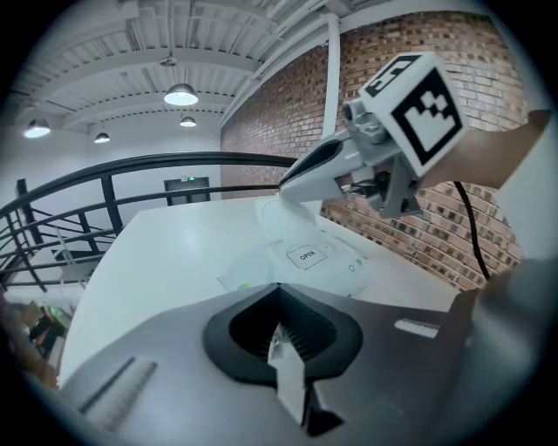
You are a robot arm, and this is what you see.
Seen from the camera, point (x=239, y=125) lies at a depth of 2.79 m.
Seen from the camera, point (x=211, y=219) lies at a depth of 0.37 m.
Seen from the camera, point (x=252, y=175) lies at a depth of 2.48 m.
